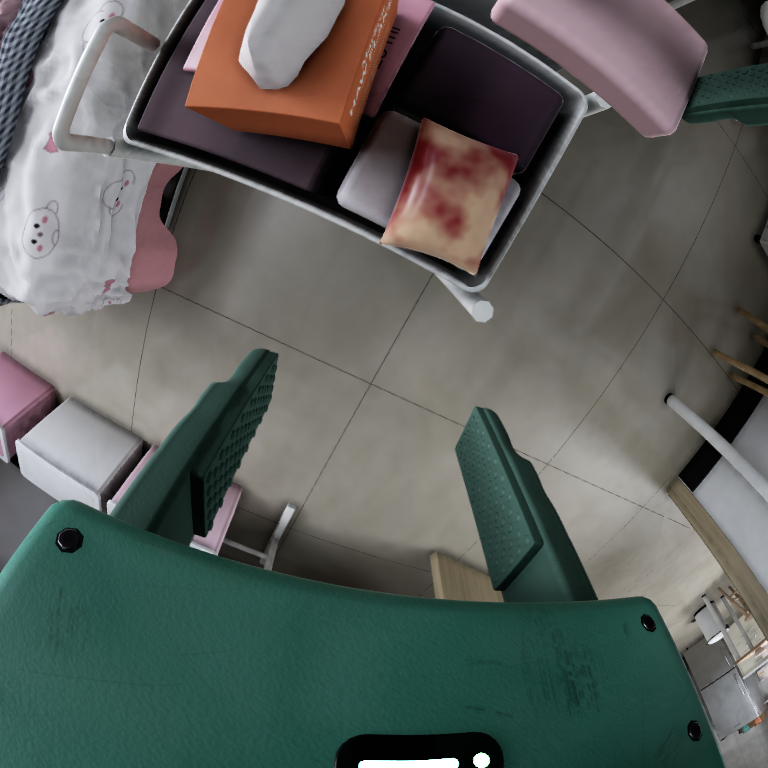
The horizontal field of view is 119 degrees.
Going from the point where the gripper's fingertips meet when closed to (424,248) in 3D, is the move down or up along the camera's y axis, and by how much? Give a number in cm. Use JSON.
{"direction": "up", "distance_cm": 8.0}

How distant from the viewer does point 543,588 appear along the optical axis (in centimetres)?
7.4

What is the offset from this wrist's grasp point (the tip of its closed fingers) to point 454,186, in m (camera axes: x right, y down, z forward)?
(0.041, -0.107, 0.023)

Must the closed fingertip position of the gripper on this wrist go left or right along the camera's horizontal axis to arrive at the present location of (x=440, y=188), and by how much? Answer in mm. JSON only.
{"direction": "right", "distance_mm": 33}

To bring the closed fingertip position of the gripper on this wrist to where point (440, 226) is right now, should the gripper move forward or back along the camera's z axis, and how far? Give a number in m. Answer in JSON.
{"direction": "forward", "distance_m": 0.034}

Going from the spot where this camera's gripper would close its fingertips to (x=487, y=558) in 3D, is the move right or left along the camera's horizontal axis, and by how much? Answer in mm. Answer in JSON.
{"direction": "right", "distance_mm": 35}

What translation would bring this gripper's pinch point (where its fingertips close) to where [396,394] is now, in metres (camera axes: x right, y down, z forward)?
(0.039, 0.024, 0.889)

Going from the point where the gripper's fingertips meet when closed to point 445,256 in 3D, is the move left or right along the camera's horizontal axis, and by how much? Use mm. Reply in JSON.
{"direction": "right", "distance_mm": 39}

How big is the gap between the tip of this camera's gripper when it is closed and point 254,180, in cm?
17.6

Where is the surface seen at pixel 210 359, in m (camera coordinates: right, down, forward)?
(-0.495, -0.070, 0.978)

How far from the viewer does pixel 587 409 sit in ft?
3.517

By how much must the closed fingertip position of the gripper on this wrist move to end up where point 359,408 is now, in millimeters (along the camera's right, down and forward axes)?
(-65, 64, 908)

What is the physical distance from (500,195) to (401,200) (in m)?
0.054

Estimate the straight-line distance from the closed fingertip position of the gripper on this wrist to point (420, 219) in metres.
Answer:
0.099

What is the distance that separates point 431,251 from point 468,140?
0.219 feet

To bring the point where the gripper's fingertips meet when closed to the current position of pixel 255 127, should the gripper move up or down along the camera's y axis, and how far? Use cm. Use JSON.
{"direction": "up", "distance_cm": 14.4}

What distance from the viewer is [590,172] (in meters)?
0.757

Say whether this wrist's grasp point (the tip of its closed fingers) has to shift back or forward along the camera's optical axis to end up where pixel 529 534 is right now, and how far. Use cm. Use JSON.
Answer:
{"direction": "back", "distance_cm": 6.3}

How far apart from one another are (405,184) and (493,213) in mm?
50

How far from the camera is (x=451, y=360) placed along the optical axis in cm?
99.2
